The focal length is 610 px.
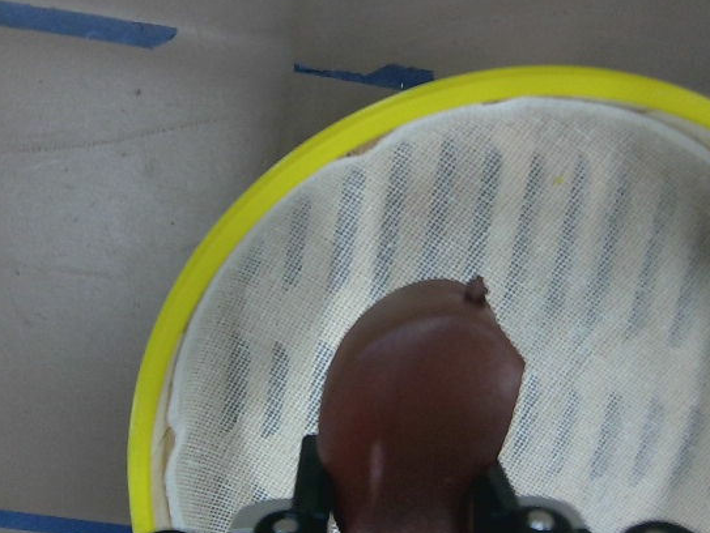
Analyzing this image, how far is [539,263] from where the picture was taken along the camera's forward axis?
192 millimetres

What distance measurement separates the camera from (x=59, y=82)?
257 millimetres

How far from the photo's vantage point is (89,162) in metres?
0.265

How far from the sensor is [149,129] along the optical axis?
0.861 feet

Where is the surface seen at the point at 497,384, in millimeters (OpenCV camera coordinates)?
(31, 25, 131)

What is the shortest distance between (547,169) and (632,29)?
12.0cm

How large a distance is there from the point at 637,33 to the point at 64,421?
314 millimetres

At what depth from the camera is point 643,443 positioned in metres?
0.205

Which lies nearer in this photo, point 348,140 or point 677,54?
point 348,140

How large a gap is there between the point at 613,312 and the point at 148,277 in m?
0.195

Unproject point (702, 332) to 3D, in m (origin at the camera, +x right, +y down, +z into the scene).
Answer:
(0.113, 0.021, 0.198)

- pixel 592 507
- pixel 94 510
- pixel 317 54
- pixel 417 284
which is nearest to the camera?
pixel 417 284

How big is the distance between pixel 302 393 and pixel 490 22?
0.174 meters

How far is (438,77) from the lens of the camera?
10.30 inches

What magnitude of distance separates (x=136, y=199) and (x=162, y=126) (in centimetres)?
3.5

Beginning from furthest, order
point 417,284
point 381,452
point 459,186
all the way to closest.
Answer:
point 459,186, point 417,284, point 381,452

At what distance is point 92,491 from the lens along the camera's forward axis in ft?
0.975

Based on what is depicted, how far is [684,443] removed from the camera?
0.674 feet

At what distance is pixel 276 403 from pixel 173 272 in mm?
106

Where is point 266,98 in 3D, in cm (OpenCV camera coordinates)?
(-3.8, -7.3, 26.1)

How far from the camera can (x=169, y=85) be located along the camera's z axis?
0.259 metres

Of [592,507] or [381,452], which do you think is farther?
[592,507]
